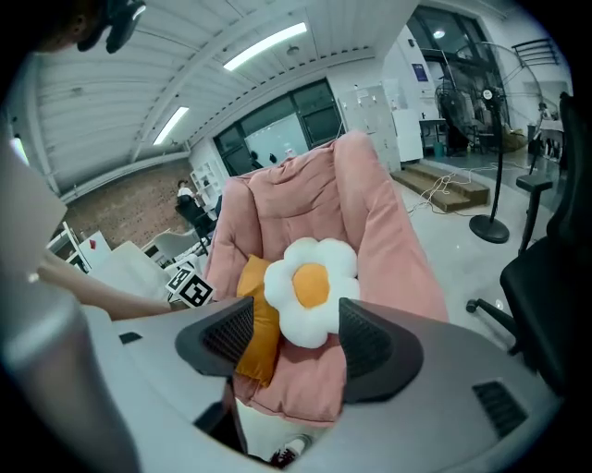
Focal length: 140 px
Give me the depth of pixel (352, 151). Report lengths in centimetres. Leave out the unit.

38.2

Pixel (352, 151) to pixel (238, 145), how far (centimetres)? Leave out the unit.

422.5

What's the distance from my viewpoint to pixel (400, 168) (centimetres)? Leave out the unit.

228.7

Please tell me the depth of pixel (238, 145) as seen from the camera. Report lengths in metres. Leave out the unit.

3.455

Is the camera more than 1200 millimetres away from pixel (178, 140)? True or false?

true

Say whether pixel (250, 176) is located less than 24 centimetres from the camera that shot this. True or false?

false

